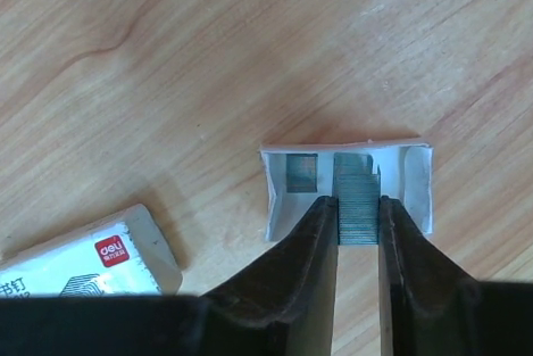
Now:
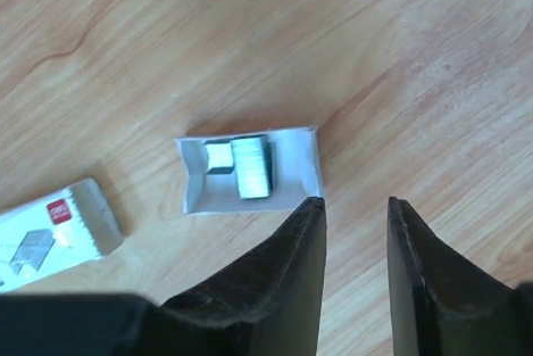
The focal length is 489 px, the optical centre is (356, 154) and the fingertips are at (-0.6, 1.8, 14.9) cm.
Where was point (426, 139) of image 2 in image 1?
out of view
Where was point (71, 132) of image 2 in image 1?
[113, 148]
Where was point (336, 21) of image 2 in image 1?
[450, 9]
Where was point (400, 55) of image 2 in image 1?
[521, 49]
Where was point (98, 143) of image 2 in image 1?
[148, 161]
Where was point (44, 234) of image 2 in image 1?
[92, 279]
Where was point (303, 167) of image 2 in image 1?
[412, 184]
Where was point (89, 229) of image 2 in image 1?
[150, 270]
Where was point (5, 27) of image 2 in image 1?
[25, 15]
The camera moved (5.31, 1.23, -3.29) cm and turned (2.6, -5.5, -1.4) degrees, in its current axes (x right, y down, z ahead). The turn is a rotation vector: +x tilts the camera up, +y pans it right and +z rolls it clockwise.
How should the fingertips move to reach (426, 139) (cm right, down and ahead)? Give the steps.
In image 1: out of view, so can't triangulate
Estimated depth ≈ 19.5 cm
Right of the camera = (x − centre x) × depth ÷ focal length = (426 − 356) × 19.5 ÷ 489 = 2.8 cm
Down from the camera = (y − centre y) × depth ÷ focal length = (139 − 154) × 19.5 ÷ 489 = -0.6 cm
From the fingertips = (right, down, depth) − fingertips = (2.8, -0.6, 19.5) − (-0.6, 1.8, 14.9) = (3.4, -2.4, 4.6) cm
Is that point where the fingertips would close? no
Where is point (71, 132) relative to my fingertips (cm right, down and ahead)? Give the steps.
In image 1: (113, 148)
Lens distortion: small
With the camera's turn undone = (113, 148) rotated by (-2.6, 5.5, 1.4) degrees = (169, 165)
Parallax in x = 169 − 71 = 98 px
Pixels from centre = 169 − 356 = -187 px
Depth = (focal length × move right − pixels from centre × move ahead) ÷ parallax = (489 × 5.31 − (-187) × (-3.29)) ÷ 98 = (2596.59 − 615.23) ÷ 98 = 1981.36 ÷ 98 = 20.2 cm
Right of the camera = (x − centre x) × depth ÷ focal length = (71 − 356) × 20.2 ÷ 489 = -11.8 cm
Down from the camera = (y − centre y) × depth ÷ focal length = (132 − 154) × 20.2 ÷ 489 = -0.9 cm
From the fingertips = (right, down, depth) − fingertips = (-11.8, -0.9, 20.2) − (-0.6, 1.8, 14.9) = (-11.2, -2.7, 5.3) cm
Is that point where the fingertips would close? no
